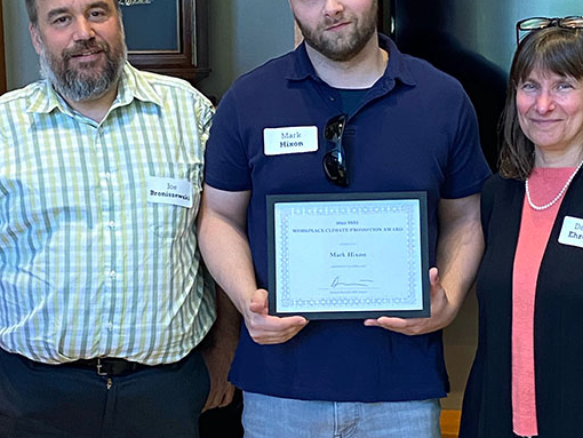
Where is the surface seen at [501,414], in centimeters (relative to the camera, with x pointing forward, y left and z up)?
(166, -36, -33)

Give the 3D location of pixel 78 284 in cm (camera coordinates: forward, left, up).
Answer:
(182, 40, -12)

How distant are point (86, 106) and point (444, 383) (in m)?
0.86

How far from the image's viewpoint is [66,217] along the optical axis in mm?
1836

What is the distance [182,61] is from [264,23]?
26cm

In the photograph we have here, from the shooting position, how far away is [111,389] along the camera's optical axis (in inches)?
72.9

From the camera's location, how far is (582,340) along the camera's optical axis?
1584 millimetres

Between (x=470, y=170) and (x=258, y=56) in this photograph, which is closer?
(x=470, y=170)

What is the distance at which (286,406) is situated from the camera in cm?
178

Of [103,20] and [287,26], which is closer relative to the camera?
[103,20]

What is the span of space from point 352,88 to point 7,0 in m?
1.22

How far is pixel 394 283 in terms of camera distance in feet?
5.58

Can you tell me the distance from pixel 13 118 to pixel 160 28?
1.83ft

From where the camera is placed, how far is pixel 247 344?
182 cm

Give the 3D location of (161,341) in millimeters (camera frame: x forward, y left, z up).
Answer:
(1858, 248, -233)

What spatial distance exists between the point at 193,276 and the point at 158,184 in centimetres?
20

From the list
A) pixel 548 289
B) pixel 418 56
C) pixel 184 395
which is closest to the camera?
pixel 548 289

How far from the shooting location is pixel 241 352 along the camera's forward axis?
1.84m

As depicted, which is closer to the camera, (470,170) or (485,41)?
(470,170)

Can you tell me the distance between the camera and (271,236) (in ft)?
5.59

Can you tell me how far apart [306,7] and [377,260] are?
47 centimetres

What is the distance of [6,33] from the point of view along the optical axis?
2563mm

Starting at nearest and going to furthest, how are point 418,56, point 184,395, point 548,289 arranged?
1. point 548,289
2. point 184,395
3. point 418,56
